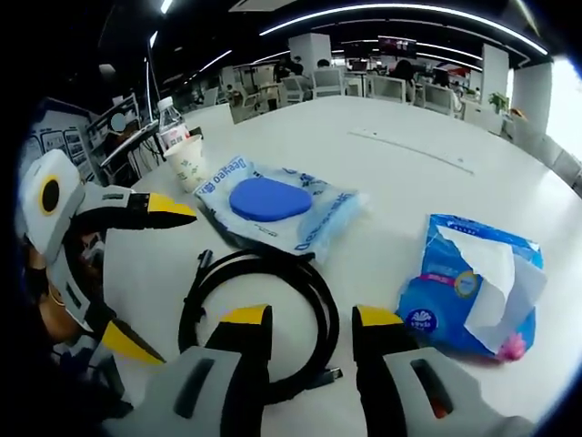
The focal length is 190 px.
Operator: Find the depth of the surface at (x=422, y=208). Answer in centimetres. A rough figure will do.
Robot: The camera sees the surface at (x=422, y=208) at a depth of 21 cm.
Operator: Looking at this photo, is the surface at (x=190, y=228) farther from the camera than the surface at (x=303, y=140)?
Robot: No
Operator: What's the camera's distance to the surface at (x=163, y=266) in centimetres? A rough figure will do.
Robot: The distance from the camera to the surface at (x=163, y=266) is 18 cm.
